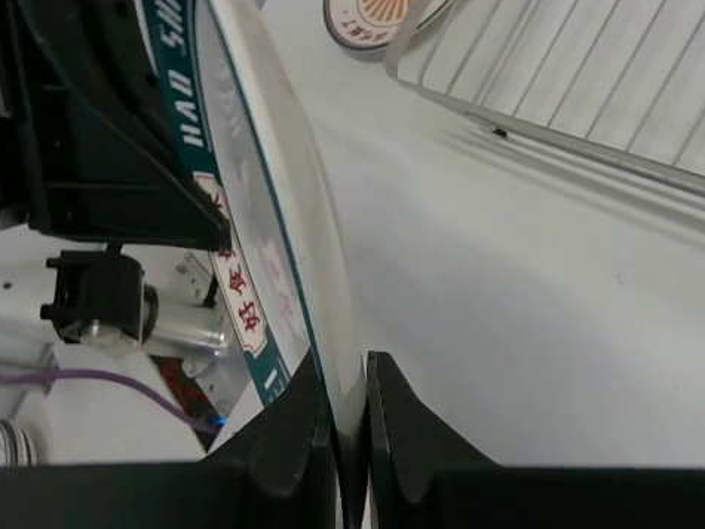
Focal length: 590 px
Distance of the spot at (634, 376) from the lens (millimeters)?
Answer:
around 339 millimeters
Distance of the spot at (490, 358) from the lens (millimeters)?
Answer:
around 403 millimeters
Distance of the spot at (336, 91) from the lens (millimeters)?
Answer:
around 599 millimeters
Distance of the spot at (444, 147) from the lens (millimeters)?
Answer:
around 484 millimeters
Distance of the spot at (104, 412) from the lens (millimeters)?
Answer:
around 729 millimeters
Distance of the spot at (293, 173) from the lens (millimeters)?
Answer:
around 103 millimeters
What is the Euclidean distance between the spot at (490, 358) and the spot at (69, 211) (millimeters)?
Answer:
around 280 millimeters
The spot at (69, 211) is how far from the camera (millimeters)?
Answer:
around 249 millimeters
